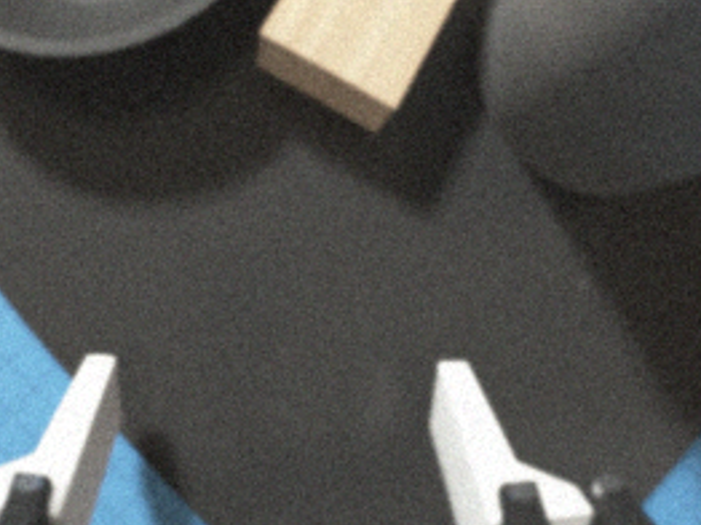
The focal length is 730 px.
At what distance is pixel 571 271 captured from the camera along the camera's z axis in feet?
0.58

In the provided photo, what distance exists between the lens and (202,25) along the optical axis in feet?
0.55

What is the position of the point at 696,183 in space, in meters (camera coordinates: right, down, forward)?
(0.095, -0.020, 0.185)

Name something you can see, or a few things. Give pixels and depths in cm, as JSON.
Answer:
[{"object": "mug", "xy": [691, 6], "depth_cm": 9.3}]

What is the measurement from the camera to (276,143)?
0.17 metres

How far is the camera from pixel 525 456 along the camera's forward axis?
17.4cm

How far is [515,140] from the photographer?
17.3 cm

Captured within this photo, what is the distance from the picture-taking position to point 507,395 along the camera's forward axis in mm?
174

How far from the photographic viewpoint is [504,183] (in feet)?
0.58

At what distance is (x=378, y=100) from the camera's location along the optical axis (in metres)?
0.15

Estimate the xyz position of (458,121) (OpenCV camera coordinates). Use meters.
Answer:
(0.027, -0.034, 0.176)
